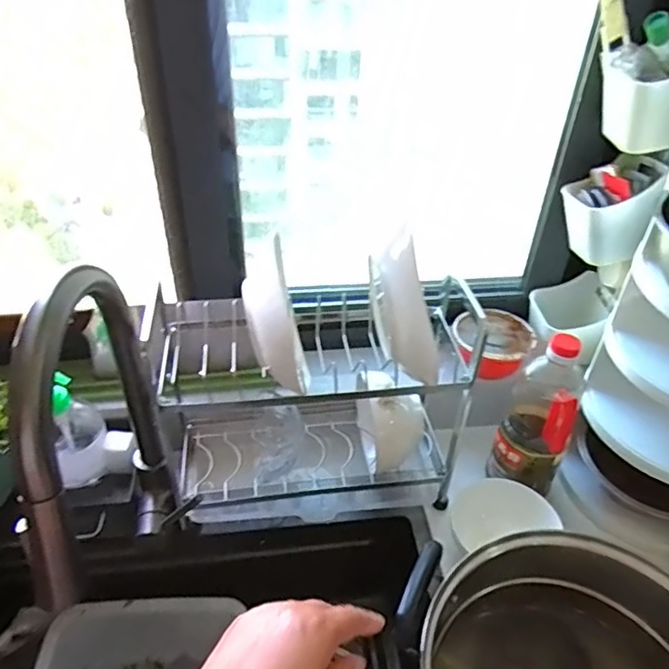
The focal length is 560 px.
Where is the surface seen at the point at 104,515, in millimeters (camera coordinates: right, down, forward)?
(-270, 214, 657)

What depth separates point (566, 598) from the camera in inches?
24.04

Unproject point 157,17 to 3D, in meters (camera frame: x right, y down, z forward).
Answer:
(-0.174, -0.312, 0.549)

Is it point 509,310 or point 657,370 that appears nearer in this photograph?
point 657,370

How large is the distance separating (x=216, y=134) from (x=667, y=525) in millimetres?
740

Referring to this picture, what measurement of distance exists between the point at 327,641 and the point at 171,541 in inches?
16.50

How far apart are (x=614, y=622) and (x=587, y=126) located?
570mm

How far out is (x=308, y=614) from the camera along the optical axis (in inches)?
14.39

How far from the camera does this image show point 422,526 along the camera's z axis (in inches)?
28.63

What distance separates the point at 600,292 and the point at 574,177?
0.18m

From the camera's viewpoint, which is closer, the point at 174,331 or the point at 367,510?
the point at 174,331

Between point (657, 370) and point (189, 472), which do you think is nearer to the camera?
point (657, 370)

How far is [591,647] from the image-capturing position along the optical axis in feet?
1.92

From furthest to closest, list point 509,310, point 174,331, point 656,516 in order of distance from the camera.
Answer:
point 509,310
point 656,516
point 174,331

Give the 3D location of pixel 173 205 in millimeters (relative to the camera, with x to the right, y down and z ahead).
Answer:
(-198, -158, 684)

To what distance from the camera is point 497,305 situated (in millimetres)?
837

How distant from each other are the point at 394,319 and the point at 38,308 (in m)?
0.31

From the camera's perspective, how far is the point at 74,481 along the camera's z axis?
2.245 ft

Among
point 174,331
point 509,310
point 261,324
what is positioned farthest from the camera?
point 509,310

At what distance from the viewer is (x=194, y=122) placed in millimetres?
635

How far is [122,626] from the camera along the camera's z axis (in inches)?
28.50

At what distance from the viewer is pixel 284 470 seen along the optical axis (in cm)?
68.5

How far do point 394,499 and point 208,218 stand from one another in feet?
1.44
